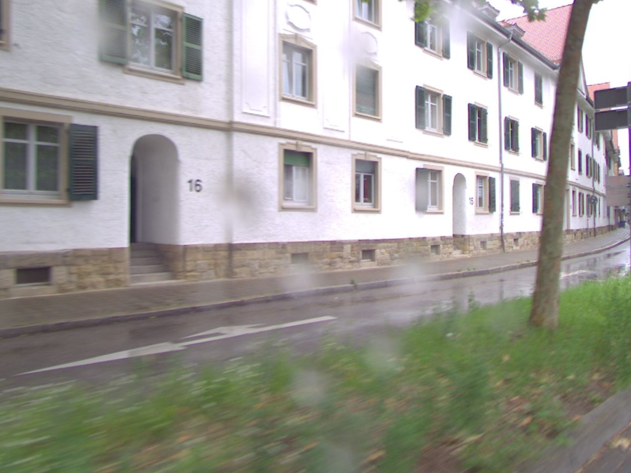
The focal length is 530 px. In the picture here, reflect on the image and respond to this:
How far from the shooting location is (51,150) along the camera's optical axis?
36.1 ft

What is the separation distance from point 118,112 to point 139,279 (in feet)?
12.0

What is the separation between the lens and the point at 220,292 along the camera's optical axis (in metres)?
11.2

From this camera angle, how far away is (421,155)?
19522 mm

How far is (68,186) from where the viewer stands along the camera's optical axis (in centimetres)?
1058

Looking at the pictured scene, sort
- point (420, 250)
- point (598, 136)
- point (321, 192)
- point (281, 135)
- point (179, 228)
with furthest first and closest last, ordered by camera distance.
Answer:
point (598, 136) > point (420, 250) > point (321, 192) > point (281, 135) > point (179, 228)

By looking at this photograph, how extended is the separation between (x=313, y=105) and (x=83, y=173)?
277 inches

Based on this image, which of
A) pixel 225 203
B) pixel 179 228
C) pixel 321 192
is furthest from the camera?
pixel 321 192

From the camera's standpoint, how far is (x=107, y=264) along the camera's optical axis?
11.2 m

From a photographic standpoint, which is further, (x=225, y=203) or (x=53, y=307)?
(x=225, y=203)

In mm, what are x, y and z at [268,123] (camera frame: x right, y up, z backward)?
(-1258, 2954, -14078)

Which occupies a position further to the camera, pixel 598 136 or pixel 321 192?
pixel 598 136

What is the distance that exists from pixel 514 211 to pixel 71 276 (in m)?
21.4

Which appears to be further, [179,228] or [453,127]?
[453,127]

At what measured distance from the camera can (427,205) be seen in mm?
19744

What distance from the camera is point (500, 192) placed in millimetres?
25055

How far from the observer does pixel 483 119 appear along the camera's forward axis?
77.7 ft

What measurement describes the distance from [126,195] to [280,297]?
18.5ft

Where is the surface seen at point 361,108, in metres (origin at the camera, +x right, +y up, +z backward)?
(1.49, 4.03, -17.04)

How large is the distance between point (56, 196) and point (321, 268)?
299 inches

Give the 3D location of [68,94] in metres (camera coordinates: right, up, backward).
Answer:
(-5.12, 2.83, -10.59)

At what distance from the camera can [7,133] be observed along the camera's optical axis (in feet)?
34.1

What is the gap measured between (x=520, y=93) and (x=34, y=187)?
23557 millimetres
